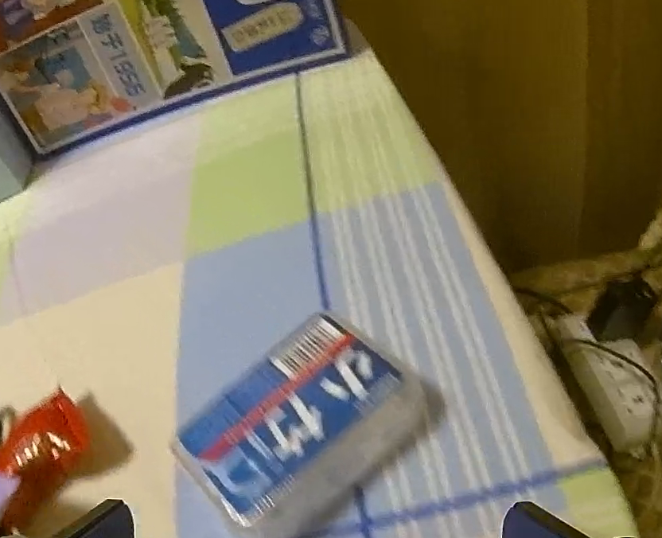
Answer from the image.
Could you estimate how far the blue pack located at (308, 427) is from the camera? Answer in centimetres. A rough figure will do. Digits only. 20
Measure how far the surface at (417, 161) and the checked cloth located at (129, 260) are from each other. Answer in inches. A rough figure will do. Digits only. 7
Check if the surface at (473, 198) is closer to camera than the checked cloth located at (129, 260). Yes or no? no
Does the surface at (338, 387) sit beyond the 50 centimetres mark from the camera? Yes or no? no
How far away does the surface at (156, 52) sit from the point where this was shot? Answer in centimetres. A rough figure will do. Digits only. 43
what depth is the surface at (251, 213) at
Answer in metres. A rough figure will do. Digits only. 0.35
